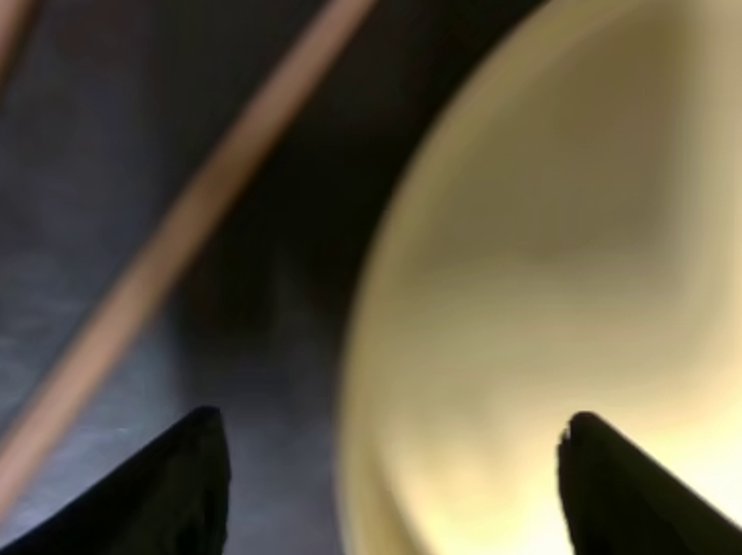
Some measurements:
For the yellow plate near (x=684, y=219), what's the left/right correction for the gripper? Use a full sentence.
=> The horizontal offset in the image from the tool tip to the yellow plate near (x=684, y=219) is 6.2cm to the right.
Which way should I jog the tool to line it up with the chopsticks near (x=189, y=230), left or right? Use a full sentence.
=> With the gripper as reference, the chopsticks near (x=189, y=230) sits to the left.
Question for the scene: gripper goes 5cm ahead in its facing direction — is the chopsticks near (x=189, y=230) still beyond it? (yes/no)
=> No
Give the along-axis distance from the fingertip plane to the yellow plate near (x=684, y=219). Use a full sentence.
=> Along where the gripper points, the separation between its tips and the yellow plate near (x=684, y=219) is 5.0cm.
